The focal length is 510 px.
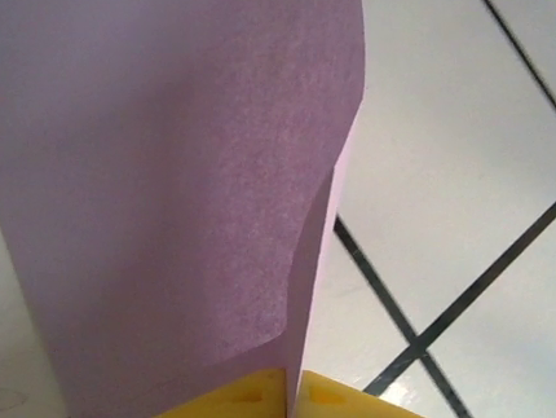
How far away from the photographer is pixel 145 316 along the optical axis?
0.111 m

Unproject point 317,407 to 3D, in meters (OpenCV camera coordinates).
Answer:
(0.006, 0.029, 0.076)

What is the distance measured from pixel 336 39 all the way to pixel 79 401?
115mm

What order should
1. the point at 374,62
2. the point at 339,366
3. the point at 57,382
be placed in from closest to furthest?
1. the point at 57,382
2. the point at 339,366
3. the point at 374,62

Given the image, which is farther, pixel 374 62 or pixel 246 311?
pixel 374 62

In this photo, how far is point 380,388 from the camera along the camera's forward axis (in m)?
0.128

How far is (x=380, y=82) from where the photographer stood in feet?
0.496

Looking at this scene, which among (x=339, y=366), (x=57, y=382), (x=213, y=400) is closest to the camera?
(x=213, y=400)

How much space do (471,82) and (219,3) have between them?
0.085 meters

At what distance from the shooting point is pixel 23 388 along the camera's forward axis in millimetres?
99

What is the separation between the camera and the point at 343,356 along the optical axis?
0.413 feet

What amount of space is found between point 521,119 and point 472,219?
0.145ft

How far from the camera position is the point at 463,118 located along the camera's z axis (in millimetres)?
160

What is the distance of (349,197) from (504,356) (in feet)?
0.209

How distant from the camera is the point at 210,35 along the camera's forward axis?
0.133 m

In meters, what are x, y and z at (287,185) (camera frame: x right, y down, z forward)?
(0.002, -0.006, 0.132)

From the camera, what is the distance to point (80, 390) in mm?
103

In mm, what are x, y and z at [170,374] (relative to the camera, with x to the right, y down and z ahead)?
(-23, 36, 110)

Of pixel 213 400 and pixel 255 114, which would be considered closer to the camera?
pixel 213 400

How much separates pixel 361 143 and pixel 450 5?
6.6 centimetres

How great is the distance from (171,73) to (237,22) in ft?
0.083

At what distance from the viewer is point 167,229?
4.61 inches

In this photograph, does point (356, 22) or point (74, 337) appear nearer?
point (74, 337)
